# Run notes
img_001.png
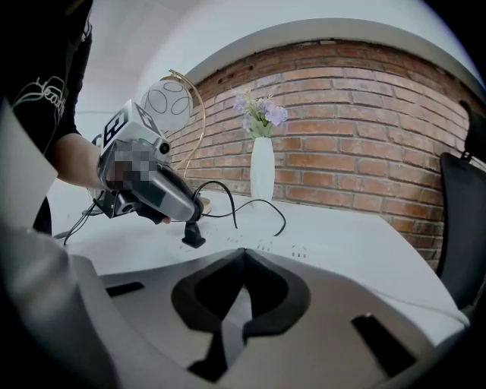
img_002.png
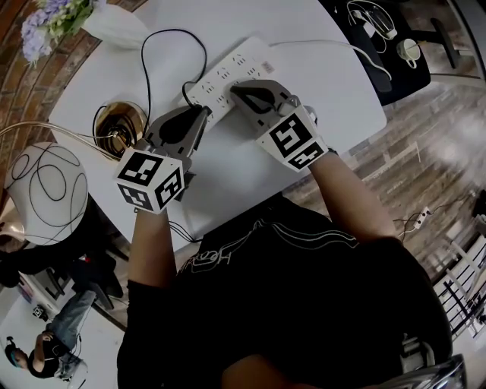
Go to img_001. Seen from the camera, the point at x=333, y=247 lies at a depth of sixteen centimetres.
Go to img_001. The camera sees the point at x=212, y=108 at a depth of fifty-four centimetres.
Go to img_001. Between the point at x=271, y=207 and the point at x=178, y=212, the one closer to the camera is the point at x=178, y=212.
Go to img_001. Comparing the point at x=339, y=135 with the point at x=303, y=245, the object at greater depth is the point at x=339, y=135.
